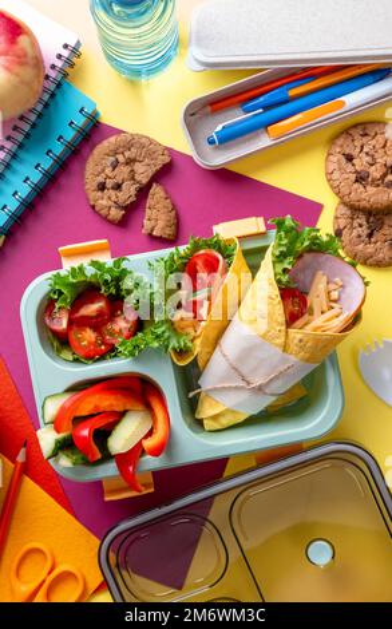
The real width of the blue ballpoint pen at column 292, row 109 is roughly 0.9 centimetres.
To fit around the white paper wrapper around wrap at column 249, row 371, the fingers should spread 6.6 centimetres.
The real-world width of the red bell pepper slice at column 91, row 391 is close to 1.6 centimetres.
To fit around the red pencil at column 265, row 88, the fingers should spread 0.6 centimetres.
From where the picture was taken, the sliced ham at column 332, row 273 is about 76.1 centimetres away.
